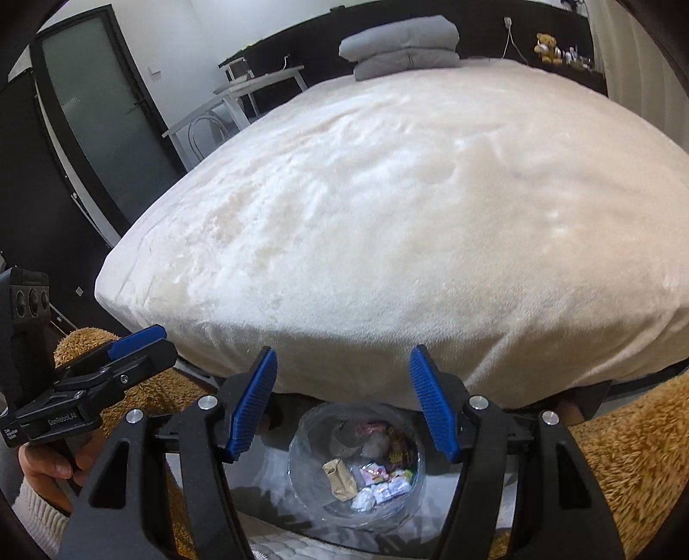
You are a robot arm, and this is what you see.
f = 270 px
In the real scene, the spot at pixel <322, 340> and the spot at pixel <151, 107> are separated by 188.0 cm, point to point.
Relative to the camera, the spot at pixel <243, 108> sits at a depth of 178.1 cm.
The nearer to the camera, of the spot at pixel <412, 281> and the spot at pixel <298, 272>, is the spot at pixel <412, 281>.
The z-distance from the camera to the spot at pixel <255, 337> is 23.4 cm.
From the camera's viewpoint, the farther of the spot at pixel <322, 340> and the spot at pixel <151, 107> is the spot at pixel <151, 107>.
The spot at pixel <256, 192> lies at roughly 32.8 cm from the camera.
